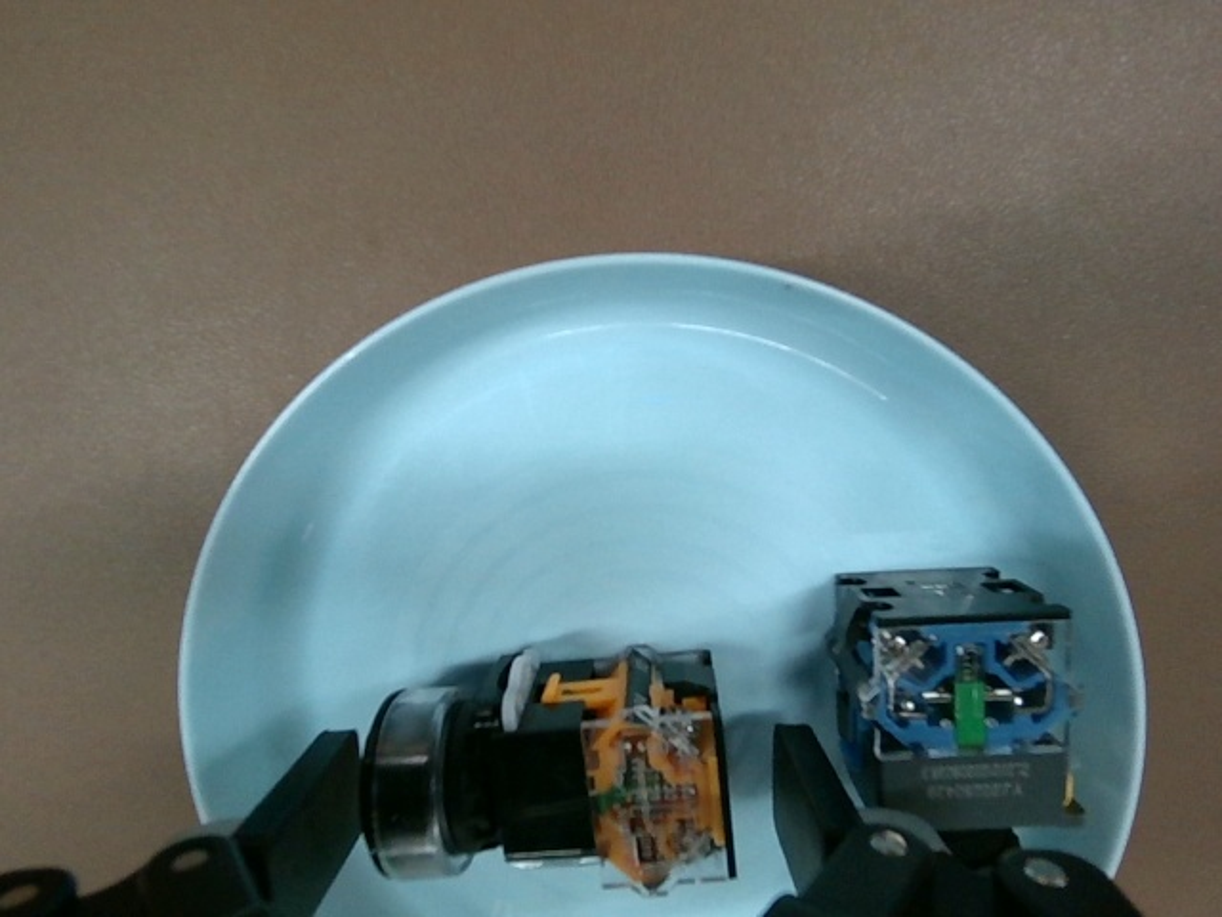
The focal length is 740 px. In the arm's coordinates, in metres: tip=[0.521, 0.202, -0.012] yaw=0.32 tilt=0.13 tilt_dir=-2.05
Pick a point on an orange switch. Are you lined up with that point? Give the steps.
Orange switch: at (573, 765)
Spot straight below the gripper: (570, 746)
Gap right in the image: about 0.006 m
Gap up in the image: about 0.014 m, ignoring height (the point only appears below the landing spot because of the viewpoint)
Image right, in the arm's axes = (cos(yaw), sin(yaw)) = (cos(0.32), sin(0.32)) = (0.949, 0.315)
Image up, in the arm's axes = (-sin(yaw), cos(yaw)) = (-0.315, 0.949)
Move = gap right * image right + gap up * image up = 0.006 * (0.949, 0.315) + 0.014 * (-0.315, 0.949) = (0.001, 0.015) m
New position = tip + move = (0.521, 0.202) + (0.001, 0.015) = (0.522, 0.217) m
Distance to move = sqrt(0.001^2 + 0.015^2) = 0.015 m
Lined up (within 0.02 m)? 0.015 < 0.02, so yes
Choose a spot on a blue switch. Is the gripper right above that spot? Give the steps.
Blue switch: at (957, 709)
Spot straight below the gripper: (570, 746)
Gap right in the image: about 0.072 m
Gap up in the image: about 0.026 m
Image right, in the arm's axes = (cos(yaw), sin(yaw)) = (cos(0.32), sin(0.32)) = (0.949, 0.315)
Image up, in the arm's axes = (-sin(yaw), cos(yaw)) = (-0.315, 0.949)
Move = gap right * image right + gap up * image up = 0.072 * (0.949, 0.315) + 0.026 * (-0.315, 0.949) = (0.060, 0.047) m
New position = tip + move = (0.521, 0.202) + (0.060, 0.047) = (0.581, 0.249) m
Distance to move = sqrt(0.060^2 + 0.047^2) = 0.076 m
Lined up (within 0.02 m)? 0.076 >= 0.02, so no
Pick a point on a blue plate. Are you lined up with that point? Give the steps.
Blue plate: at (648, 480)
Spot straight below the gripper: (570, 746)
Gap right in the image: about 0.018 m
Gap up in the image: about 0.060 m
Image right, in the arm's axes = (cos(yaw), sin(yaw)) = (cos(0.32), sin(0.32)) = (0.949, 0.315)
Image up, in the arm's axes = (-sin(yaw), cos(yaw)) = (-0.315, 0.949)
Move = gap right * image right + gap up * image up = 0.018 * (0.949, 0.315) + 0.060 * (-0.315, 0.949) = (-0.002, 0.063) m
New position = tip + move = (0.521, 0.202) + (-0.002, 0.063) = (0.519, 0.265) m
Distance to move = sqrt((-0.002)^2 + 0.063^2) = 0.063 m
Lined up (within 0.02 m)? 0.063 >= 0.02, so no
